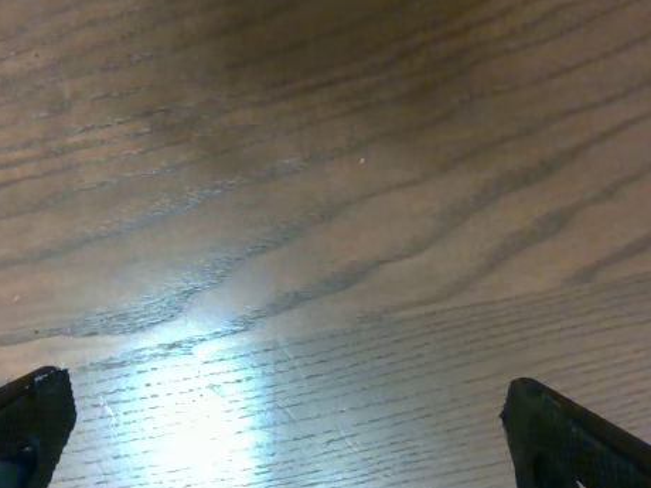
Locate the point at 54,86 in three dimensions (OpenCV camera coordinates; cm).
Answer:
(-9.5, -5.5, 15.1)

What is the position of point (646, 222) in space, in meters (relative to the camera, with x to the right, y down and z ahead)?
(0.116, -0.008, 0.176)

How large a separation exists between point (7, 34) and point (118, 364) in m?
0.126

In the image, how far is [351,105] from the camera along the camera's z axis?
16.1 cm

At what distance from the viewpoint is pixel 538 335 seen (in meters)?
0.183

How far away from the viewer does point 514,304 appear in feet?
0.589

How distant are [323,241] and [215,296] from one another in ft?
0.150

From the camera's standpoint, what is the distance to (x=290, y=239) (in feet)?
0.553

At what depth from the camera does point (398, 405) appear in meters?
0.185

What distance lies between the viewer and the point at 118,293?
0.168 m

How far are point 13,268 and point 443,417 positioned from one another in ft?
0.582

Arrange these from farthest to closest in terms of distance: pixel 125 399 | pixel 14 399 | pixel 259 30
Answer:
pixel 125 399 > pixel 259 30 > pixel 14 399

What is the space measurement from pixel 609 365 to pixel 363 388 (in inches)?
3.77

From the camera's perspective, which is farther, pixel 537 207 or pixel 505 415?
pixel 537 207

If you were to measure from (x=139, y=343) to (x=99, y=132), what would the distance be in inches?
3.17

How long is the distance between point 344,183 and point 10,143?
0.121 m

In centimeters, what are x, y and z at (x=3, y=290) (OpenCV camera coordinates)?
(-12.3, 1.8, 16.5)

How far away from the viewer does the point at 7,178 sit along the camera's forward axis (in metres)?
0.156

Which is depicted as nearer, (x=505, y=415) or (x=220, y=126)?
(x=505, y=415)

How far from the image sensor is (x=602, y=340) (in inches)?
7.28

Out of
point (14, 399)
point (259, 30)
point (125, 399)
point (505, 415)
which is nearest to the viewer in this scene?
point (14, 399)

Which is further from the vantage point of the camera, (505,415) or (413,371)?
(413,371)

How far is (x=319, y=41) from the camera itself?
0.155 metres
